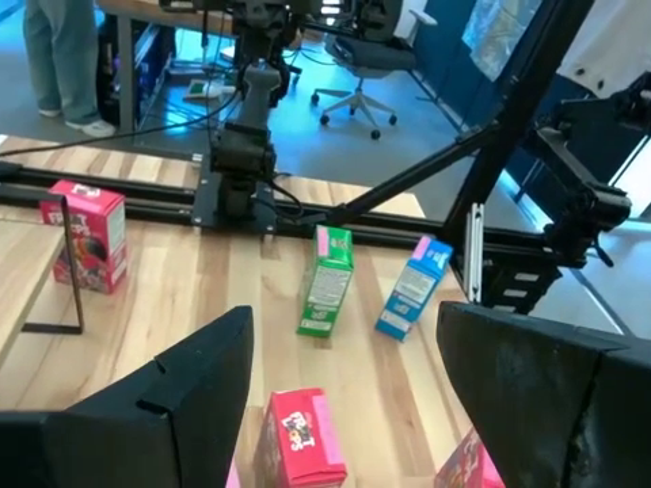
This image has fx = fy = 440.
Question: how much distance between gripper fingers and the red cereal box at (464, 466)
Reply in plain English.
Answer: The red cereal box at (464, 466) is 13.5 inches away.

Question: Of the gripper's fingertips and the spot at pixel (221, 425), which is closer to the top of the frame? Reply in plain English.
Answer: The gripper's fingertips are closer to the top edge than the spot at pixel (221, 425).

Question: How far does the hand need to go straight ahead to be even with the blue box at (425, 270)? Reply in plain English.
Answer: Estimated 15.2 inches.

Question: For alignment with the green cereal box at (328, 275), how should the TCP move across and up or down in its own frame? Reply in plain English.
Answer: The sideways and vertical offset from the gripper's axis to the green cereal box at (328, 275) is 0.6 inches to the right and 5.5 inches down.

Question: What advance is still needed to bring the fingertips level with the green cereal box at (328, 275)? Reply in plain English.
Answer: Estimated 14.1 inches.

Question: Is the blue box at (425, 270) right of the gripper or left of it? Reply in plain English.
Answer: Right, that's it.

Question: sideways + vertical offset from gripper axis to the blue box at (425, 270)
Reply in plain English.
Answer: The sideways and vertical offset from the gripper's axis to the blue box at (425, 270) is 5.2 inches to the right and 5.7 inches down.

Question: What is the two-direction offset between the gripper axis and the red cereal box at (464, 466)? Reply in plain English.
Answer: In the tool frame, pointing the fingers straight at the red cereal box at (464, 466) calls for a shift of 5.1 inches to the right and 9.9 inches down.

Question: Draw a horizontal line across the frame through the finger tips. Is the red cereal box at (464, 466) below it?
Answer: Yes.

